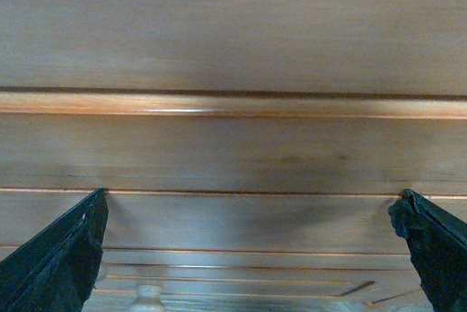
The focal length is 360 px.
Question: How much distance separates the camera from the pale knob seen at 146,300?
Answer: 227 mm.

Question: how far left or right do the fingers have to go to be in line with the pale knob seen at 146,300
Answer: 53 mm to the left.

Question: In the camera on the hand, the pale knob seen at 146,300 is how much up or down from the gripper center line?
Answer: 146 mm down.

